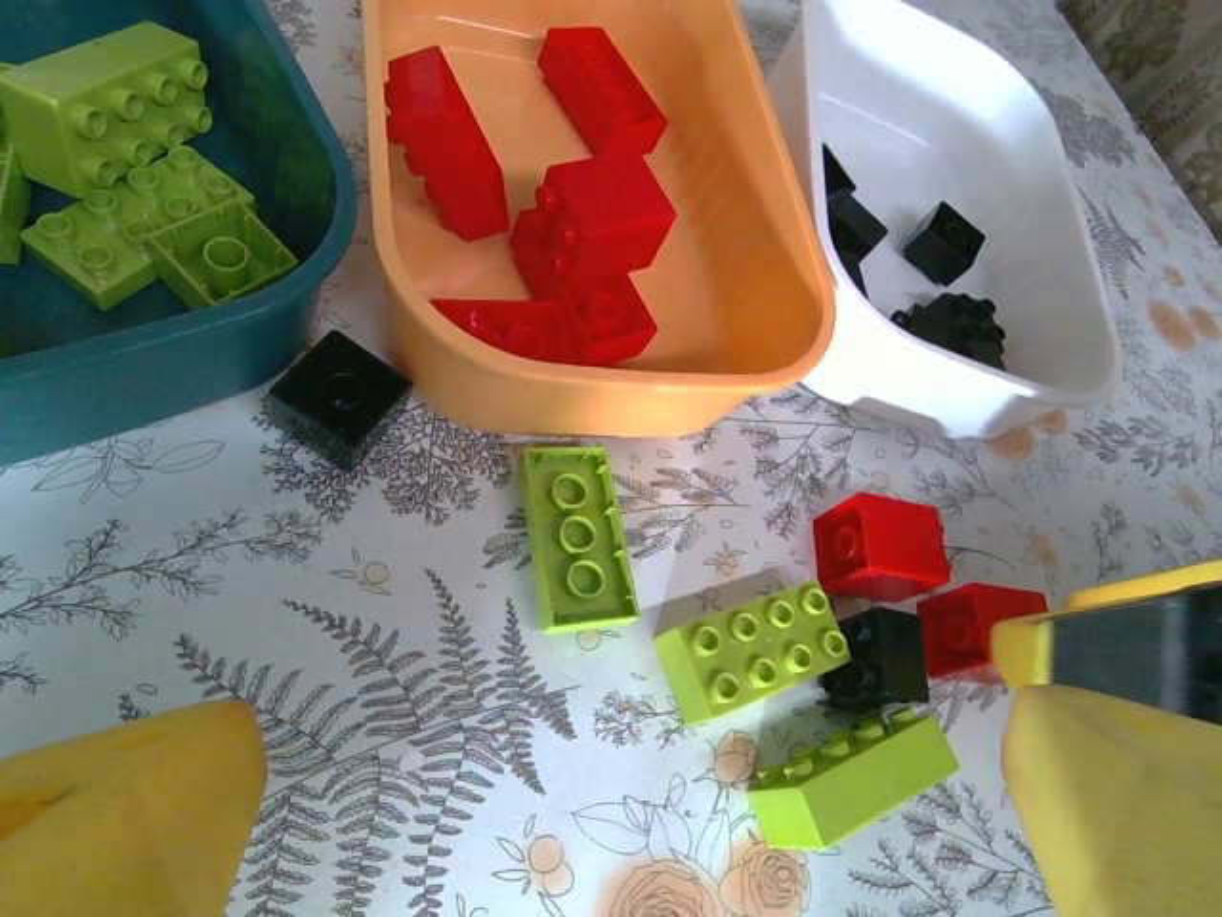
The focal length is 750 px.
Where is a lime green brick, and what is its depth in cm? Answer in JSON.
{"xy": [736, 658], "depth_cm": 24.9}
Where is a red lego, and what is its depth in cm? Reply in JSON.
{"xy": [592, 81], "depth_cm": 33.7}
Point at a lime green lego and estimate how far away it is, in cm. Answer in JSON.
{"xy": [812, 801], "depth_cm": 22.5}
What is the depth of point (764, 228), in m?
0.304
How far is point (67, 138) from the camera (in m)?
0.221
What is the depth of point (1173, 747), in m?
0.072
